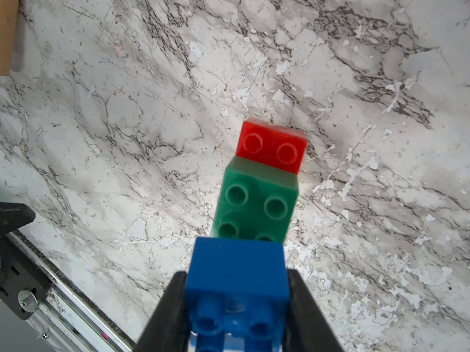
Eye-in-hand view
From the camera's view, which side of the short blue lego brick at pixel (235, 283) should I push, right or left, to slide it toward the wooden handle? Right
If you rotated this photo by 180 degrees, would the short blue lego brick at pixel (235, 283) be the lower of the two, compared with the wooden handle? No
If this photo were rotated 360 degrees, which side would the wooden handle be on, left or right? Left
